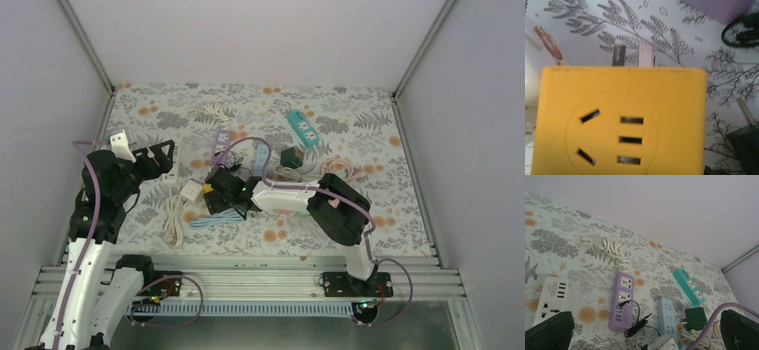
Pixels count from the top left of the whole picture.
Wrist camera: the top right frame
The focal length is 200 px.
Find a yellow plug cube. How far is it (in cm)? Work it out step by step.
Position in the image: (617, 143)
Endpoints: (534, 143), (703, 147)
Size in pixels = sqrt((703 - 534)^2 + (147 - 143)^2) = 169 px
True size ≈ 5.6 cm
Depth = focal length * true size / size in pixels = 200 * 5.6 / 169 = 6.6 cm
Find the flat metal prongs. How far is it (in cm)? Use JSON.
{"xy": [645, 55], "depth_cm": 11.7}
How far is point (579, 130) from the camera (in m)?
0.066
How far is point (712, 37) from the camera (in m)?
0.119
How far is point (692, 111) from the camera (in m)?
0.060
